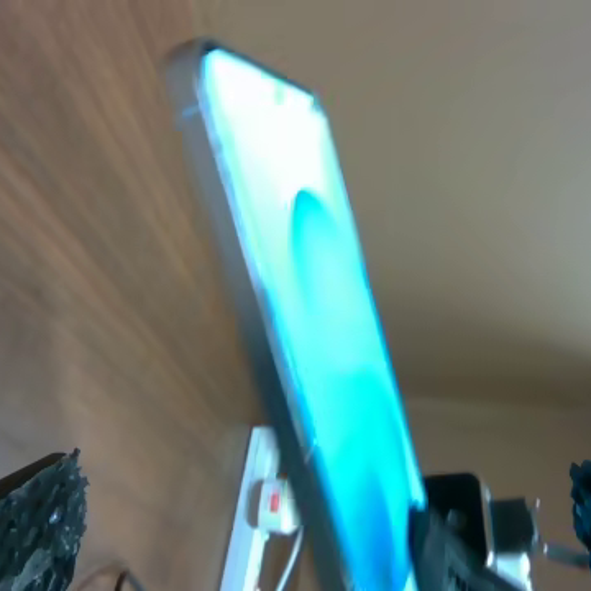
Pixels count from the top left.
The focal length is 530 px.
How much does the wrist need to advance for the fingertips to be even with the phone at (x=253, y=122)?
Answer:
3.3 cm.
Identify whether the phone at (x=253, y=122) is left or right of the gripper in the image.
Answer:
Left.
